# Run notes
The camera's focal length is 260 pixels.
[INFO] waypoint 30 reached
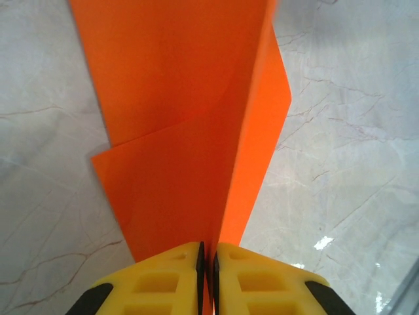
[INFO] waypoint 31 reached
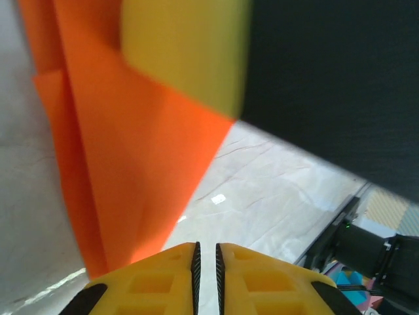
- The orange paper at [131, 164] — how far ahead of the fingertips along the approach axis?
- about 0.7 centimeters
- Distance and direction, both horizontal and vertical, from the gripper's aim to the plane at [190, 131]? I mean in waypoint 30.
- left: 0.7 centimeters, up: 3.7 centimeters
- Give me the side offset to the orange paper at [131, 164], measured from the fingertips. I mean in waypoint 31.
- left: 2.5 centimeters
